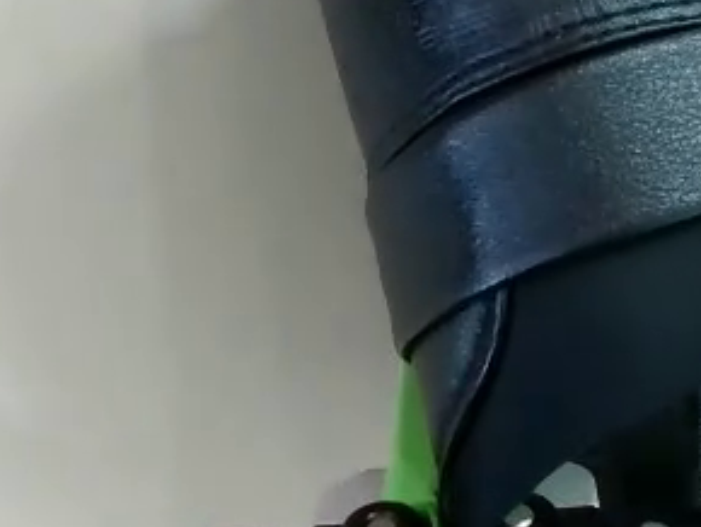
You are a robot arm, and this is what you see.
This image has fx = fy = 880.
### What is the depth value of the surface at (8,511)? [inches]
8.9

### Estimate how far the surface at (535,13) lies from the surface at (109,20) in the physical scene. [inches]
4.3

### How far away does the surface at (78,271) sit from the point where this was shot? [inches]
7.8

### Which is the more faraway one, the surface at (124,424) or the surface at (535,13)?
surface at (124,424)

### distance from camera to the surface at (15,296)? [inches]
7.9

